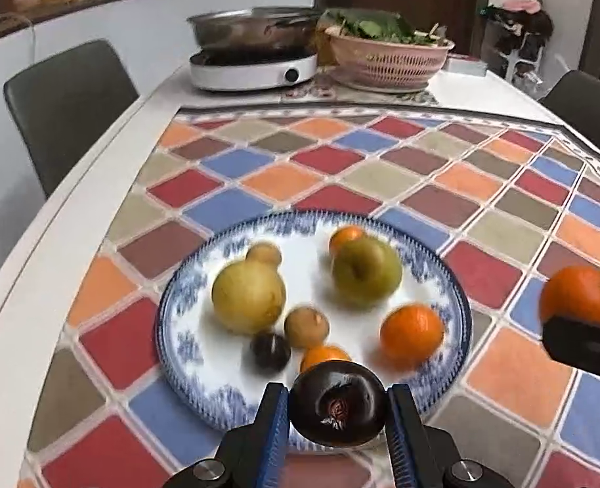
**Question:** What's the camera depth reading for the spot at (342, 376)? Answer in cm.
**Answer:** It's 11.4 centimetres away.

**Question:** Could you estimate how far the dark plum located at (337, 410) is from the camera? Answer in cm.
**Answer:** I'd say 10.7 centimetres.

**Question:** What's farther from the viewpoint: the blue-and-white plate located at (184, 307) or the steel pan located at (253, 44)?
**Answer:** The steel pan, I'd say.

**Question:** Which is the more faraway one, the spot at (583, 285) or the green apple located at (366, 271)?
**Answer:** Probably the green apple located at (366, 271).

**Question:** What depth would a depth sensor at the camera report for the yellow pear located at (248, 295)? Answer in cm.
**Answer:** Somewhere near 24.2 centimetres.

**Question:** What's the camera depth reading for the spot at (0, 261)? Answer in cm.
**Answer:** It's 86.7 centimetres away.

